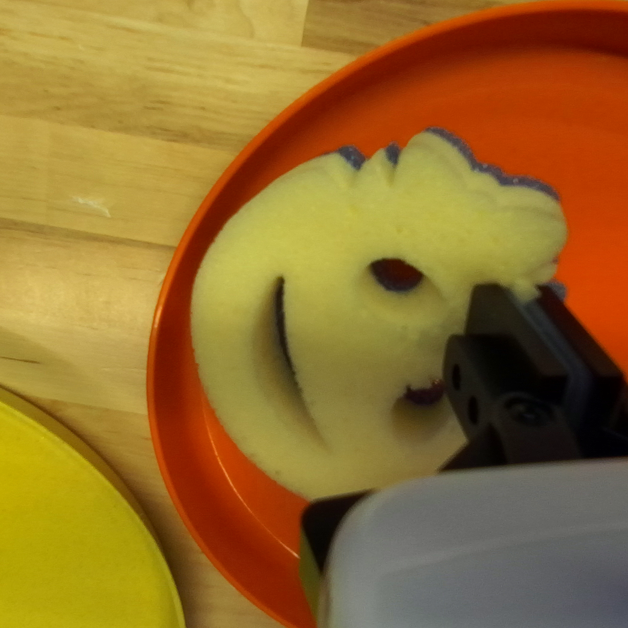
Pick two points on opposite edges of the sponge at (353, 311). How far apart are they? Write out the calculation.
Actual span ≈ 10.2 cm
Edge pixels: (267, 474), (447, 135)
Span in the image = √((447 - 267)² + (474 - 135)²) = 384 px
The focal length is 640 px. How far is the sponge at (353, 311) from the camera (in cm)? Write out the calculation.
Depth = focal length · actual span / span in the image = 640 · 10.2 / 384 = 17.0 cm
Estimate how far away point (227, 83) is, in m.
0.207
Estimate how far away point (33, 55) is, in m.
0.207
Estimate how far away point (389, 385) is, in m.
0.166
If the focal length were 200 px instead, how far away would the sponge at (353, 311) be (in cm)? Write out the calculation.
Depth = focal length · actual span / span in the image = 200 · 10.2 / 384 = 5.3 cm
